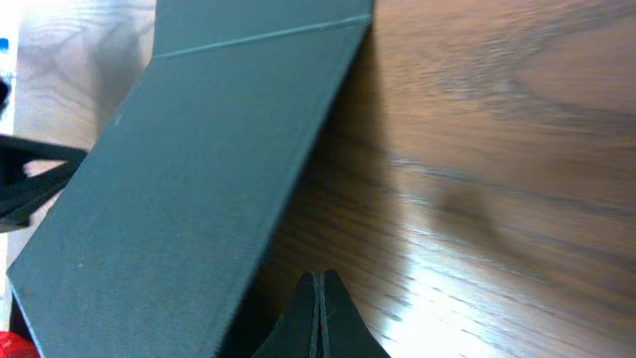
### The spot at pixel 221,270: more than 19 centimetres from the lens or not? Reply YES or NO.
NO.

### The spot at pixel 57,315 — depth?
14.9 centimetres.

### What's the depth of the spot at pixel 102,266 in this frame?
14.8 centimetres.

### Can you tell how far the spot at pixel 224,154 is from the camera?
13.8 centimetres.

